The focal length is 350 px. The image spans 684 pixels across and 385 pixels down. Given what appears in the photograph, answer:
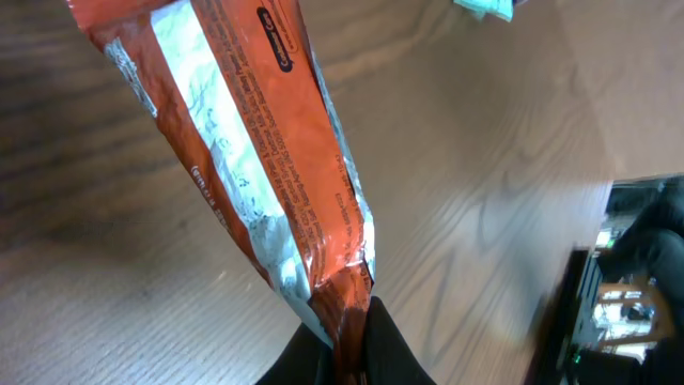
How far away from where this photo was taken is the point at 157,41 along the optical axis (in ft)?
0.20

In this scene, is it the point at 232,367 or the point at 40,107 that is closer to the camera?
the point at 40,107

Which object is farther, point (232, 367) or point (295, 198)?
point (232, 367)

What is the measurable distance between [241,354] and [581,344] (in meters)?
0.44

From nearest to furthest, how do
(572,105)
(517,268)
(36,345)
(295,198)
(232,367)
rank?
1. (295,198)
2. (36,345)
3. (232,367)
4. (517,268)
5. (572,105)

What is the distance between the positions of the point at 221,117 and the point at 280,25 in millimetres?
23

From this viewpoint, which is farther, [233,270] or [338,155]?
[233,270]

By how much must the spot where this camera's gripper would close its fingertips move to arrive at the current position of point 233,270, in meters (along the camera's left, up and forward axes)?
(0.063, -0.011, 0.104)

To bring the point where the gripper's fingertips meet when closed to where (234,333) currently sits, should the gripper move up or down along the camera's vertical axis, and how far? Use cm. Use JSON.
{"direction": "down", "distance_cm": 4.5}

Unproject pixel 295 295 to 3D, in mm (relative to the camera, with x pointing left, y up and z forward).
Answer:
(10, -22, 73)

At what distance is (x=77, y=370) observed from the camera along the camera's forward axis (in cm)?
14.9

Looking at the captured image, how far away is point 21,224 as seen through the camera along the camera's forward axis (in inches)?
5.73

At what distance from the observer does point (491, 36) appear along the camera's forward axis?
0.47 meters

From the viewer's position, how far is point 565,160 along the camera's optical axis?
578 mm

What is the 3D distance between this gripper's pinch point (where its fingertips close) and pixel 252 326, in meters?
0.13

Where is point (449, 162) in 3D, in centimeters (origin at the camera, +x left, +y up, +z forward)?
(-10.7, 3.2, 35.5)

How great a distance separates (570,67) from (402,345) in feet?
2.60

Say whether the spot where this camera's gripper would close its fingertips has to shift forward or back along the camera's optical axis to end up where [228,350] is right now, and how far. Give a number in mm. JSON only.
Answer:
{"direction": "forward", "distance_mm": 95}

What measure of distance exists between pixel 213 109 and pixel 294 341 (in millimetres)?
48

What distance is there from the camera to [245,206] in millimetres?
70

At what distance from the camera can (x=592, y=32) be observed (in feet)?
2.20

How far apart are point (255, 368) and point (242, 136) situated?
0.570ft

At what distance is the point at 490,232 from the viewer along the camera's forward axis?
384 mm

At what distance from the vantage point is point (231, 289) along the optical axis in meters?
0.20

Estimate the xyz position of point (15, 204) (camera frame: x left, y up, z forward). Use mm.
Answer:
(139, -5, 145)

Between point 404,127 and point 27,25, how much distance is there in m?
0.26

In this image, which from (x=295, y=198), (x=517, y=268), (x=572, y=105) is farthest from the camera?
(x=572, y=105)
